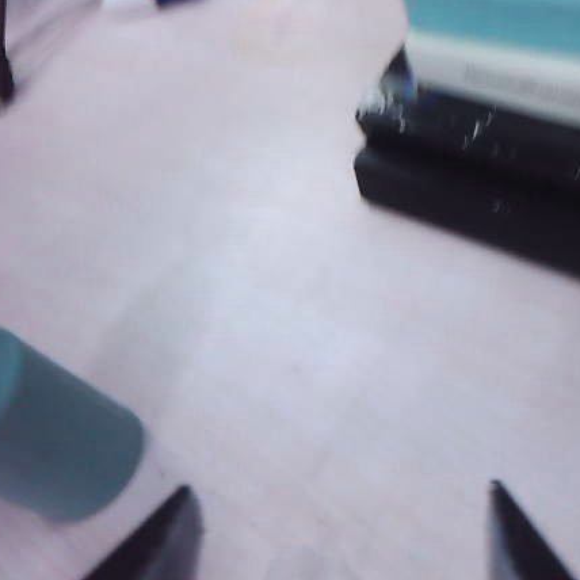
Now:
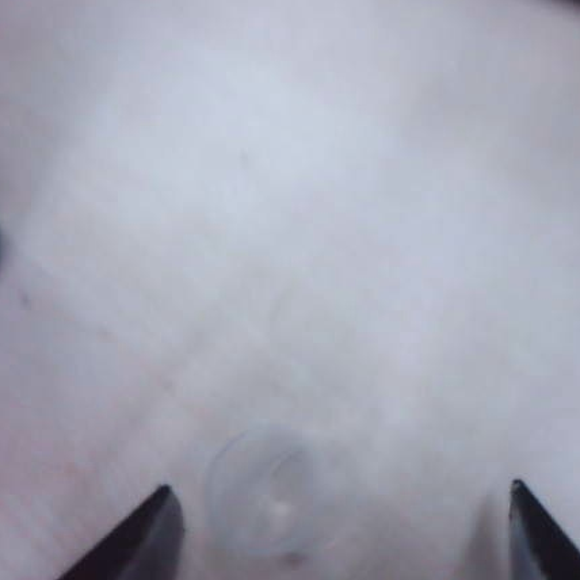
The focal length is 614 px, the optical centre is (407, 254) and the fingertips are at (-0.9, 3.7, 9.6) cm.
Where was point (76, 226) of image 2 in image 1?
[192, 422]
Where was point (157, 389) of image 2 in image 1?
[246, 526]
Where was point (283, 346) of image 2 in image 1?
[323, 493]
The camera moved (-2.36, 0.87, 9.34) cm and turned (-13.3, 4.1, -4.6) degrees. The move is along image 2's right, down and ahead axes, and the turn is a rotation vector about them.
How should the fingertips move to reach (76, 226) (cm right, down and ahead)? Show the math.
In image 1: (192, 422)
Lens distortion: small
Without the rotation = (192, 422) rotated by (13.3, -4.1, 4.6) degrees = (142, 259)
Shift in x = 142 − 76 = 66 px
Pixels from centre = 142 − 407 = -265 px
Depth = (focal length × move right − pixels from centre × move ahead) / shift = (614 × (-2.36) − (-265) × 9.34) / 66 = (-1449.04 − (-2475.1)) / 66 = 1026.06 / 66 = 15.5 cm
Right of the camera = (x − centre x) × depth / focal length = (76 − 407) × 15.5 / 614 = -8.4 cm
Down from the camera = (y − centre y) × depth / focal length = (226 − 254) × 15.5 / 614 = -0.7 cm
Offset = (right, down, depth) − fingertips = (-8.4, -0.7, 15.5) − (-0.9, 3.7, 9.6) = (-7.5, -4.4, 5.9) cm
If I closed now, would that point be between the fingertips? no
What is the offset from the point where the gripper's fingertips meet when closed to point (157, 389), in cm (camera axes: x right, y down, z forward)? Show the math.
In image 1: (246, 526)
Lens distortion: small
Without the rotation = (246, 526) rotated by (13.3, -4.1, 4.6) degrees = (196, 358)
Shift in x = 196 − 157 = 39 px
Pixels from centre = 196 − 407 = -211 px
Depth = (focal length × move right − pixels from centre × move ahead) / shift = (614 × (-2.36) − (-211) × 9.34) / 39 = (-1449.04 − (-1970.74)) / 39 = 521.7 / 39 = 13.4 cm
Right of the camera = (x − centre x) × depth / focal length = (157 − 407) × 13.4 / 614 = -5.5 cm
Down from the camera = (y − centre y) × depth / focal length = (389 − 254) × 13.4 / 614 = 2.9 cm
Offset = (right, down, depth) − fingertips = (-5.5, 2.9, 13.4) − (-0.9, 3.7, 9.6) = (-4.6, -0.8, 3.8) cm
If I closed now, would that point be between the fingertips? no
